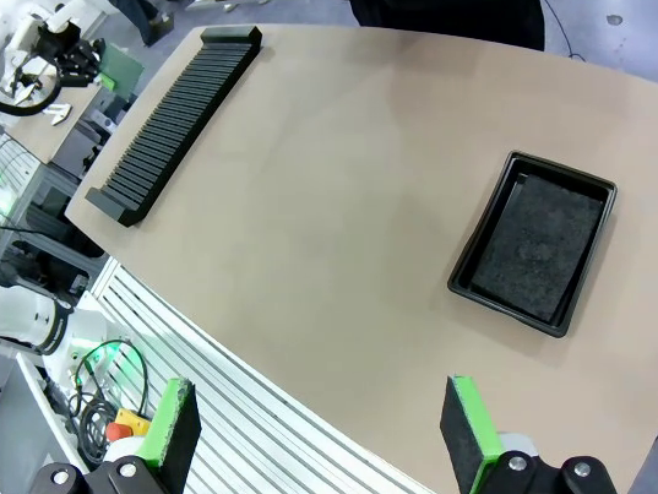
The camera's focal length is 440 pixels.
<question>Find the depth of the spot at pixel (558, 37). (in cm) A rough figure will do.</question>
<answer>I'd say 151 cm.</answer>
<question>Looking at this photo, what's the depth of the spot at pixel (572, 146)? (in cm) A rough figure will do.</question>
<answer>I'd say 49 cm.</answer>
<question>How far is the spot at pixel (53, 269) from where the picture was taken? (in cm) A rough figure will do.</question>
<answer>Maybe 223 cm.</answer>
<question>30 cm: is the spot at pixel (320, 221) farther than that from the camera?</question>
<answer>Yes.</answer>
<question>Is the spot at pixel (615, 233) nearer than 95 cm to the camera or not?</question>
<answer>Yes.</answer>
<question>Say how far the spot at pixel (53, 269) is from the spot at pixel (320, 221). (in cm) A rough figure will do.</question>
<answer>Just about 228 cm.</answer>
